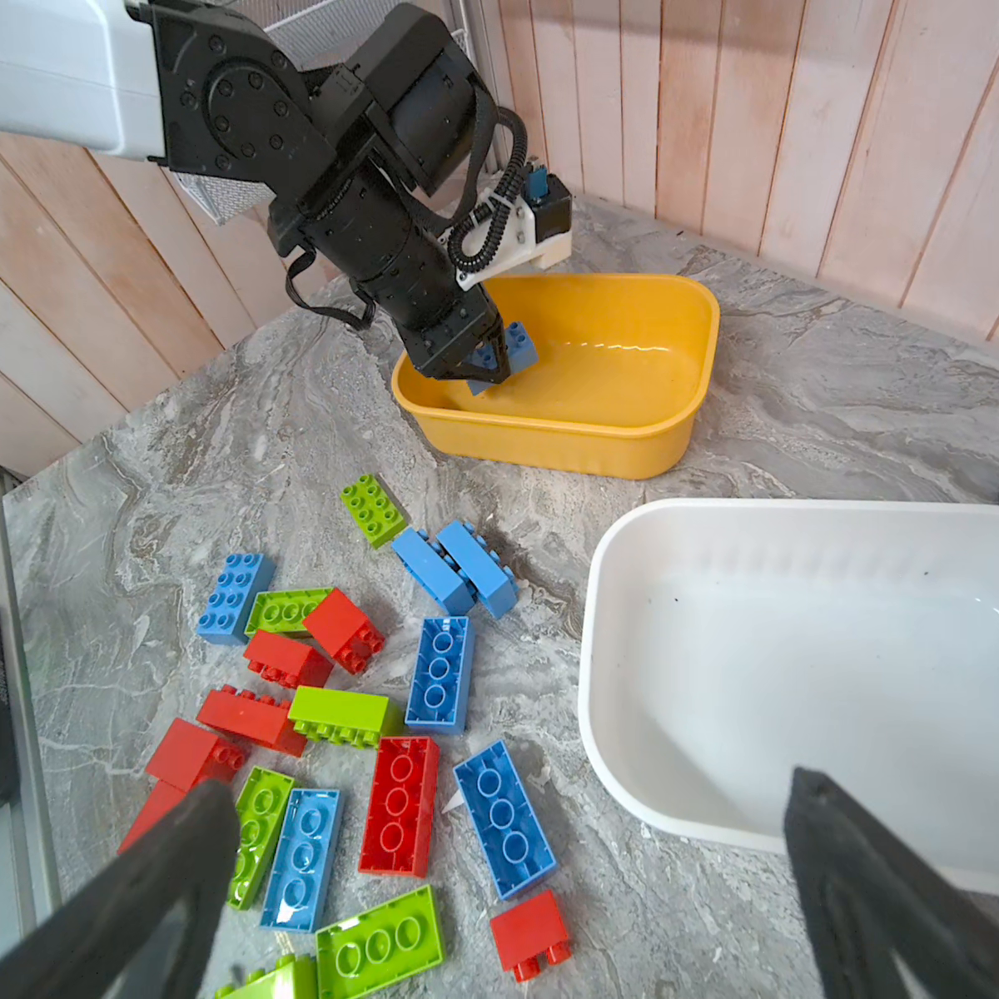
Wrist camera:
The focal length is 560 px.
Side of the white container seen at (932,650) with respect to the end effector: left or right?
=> Right
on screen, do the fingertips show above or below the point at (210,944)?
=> Above
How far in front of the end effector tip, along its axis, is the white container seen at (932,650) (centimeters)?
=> 17.2 centimeters
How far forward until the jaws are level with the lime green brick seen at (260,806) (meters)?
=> 0.160 meters
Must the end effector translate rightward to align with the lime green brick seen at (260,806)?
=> No
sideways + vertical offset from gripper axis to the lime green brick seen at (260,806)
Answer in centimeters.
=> 14.3 centimeters to the left; 22.3 centimeters down
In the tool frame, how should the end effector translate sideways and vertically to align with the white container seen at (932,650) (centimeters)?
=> 24.0 centimeters to the right; 12.5 centimeters down
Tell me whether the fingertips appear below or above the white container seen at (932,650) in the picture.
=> Below
